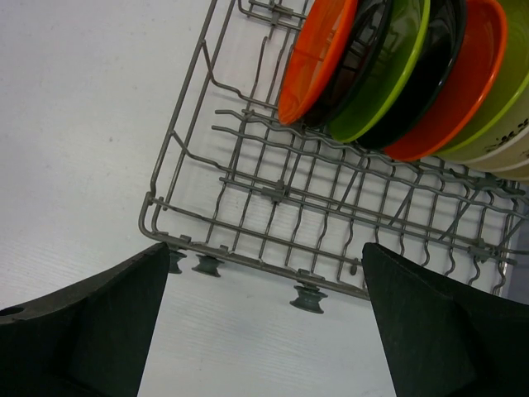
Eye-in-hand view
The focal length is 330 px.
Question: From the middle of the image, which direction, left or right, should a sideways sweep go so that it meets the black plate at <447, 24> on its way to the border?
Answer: right

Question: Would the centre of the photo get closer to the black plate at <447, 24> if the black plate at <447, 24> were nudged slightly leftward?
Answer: yes

